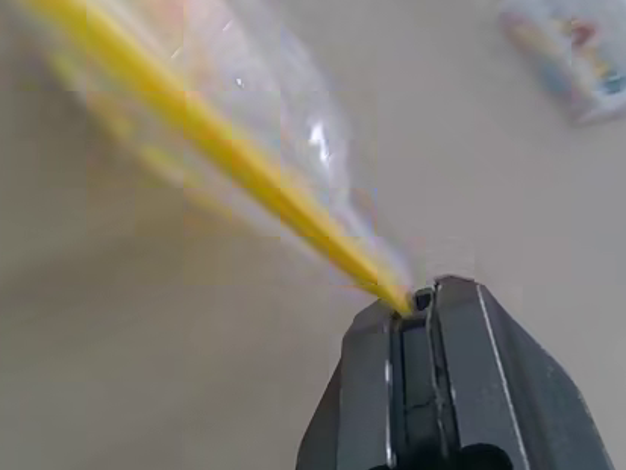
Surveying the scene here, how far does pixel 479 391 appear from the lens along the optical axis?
6.4cm

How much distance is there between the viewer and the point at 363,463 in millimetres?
62

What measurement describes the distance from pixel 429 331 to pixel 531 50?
1.113 feet

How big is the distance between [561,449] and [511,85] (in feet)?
1.07

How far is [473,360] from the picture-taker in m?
0.07

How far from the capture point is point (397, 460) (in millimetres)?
63

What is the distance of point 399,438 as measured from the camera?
65mm

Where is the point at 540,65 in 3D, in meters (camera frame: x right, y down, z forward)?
(0.142, -0.106, 0.362)

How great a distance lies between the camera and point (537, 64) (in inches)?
14.31

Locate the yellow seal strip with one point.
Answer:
(149,87)

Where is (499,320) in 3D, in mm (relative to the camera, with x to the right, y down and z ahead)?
(24, 11, 73)

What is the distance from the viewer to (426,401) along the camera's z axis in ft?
0.22

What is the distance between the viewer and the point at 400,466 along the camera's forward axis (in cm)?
6.3
